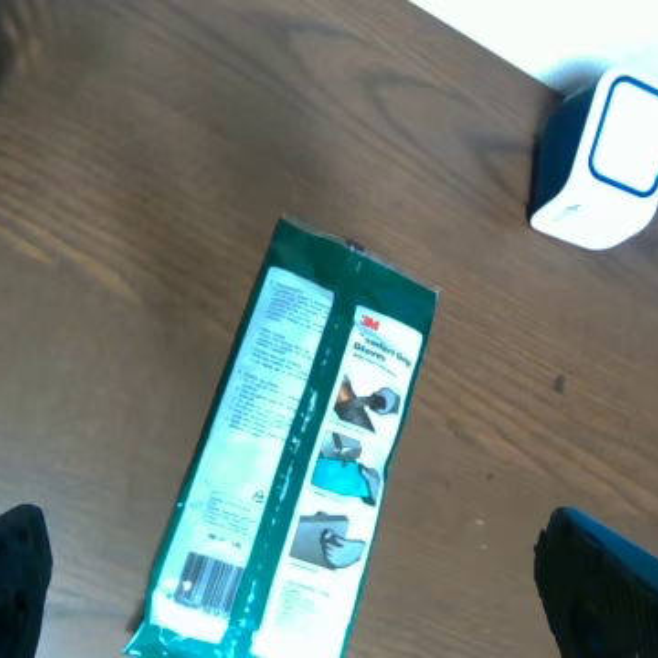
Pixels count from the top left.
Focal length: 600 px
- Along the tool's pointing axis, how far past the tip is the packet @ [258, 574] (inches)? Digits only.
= 7.6
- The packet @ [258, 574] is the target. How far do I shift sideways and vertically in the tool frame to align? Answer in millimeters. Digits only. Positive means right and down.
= [-19, 228]
